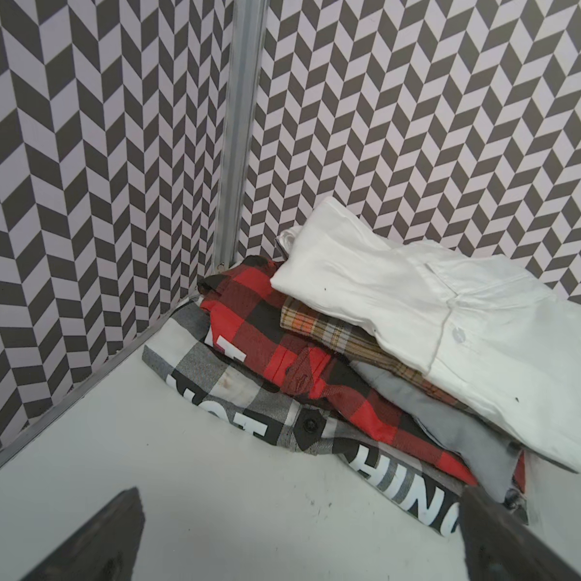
Operator: The folded white shirt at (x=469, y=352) — left of the gripper or not?
Robot: No
Operator: Looking down the gripper's axis, how far ahead of the tips is the folded white shirt in centimetres?
Robot: 13.5 centimeters
